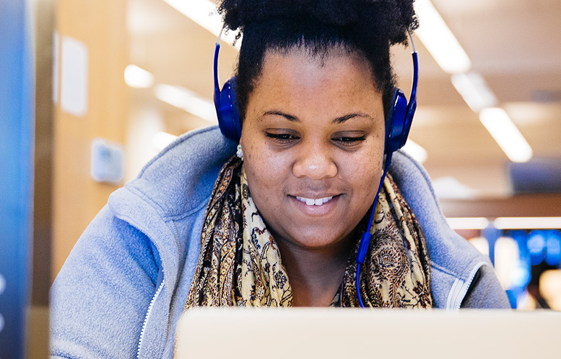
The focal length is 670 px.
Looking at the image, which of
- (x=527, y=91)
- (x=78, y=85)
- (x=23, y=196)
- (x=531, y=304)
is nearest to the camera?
(x=23, y=196)

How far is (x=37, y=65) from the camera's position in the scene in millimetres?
500

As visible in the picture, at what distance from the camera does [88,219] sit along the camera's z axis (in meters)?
3.06

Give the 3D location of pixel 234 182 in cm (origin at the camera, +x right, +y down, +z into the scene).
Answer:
(-9, 1, 129)

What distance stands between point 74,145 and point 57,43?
101 inches

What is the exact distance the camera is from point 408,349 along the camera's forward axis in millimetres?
544

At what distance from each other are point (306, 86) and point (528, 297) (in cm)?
381

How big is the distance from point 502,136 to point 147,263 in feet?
20.3

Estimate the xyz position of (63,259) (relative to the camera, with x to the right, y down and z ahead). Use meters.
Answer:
(-0.90, 0.33, 2.71)

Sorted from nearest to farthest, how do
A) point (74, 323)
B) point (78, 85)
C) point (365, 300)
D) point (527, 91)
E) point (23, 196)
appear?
point (23, 196), point (74, 323), point (365, 300), point (78, 85), point (527, 91)

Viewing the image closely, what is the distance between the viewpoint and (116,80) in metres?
3.31

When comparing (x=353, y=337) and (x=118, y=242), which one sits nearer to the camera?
(x=353, y=337)

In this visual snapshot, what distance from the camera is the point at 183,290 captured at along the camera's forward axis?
1.17 m

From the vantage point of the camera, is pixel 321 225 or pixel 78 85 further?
pixel 78 85

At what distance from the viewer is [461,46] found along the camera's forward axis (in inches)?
188

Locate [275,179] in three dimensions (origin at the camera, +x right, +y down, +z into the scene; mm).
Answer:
(-9, -1, 1136)

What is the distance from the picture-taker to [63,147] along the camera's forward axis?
112 inches

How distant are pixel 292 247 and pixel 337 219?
0.15 meters

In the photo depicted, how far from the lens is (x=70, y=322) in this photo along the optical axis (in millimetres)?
1048

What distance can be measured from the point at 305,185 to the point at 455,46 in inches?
155

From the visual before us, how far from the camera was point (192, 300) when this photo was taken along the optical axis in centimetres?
113

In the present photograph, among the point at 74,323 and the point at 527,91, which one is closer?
the point at 74,323

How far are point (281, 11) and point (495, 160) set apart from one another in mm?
5873
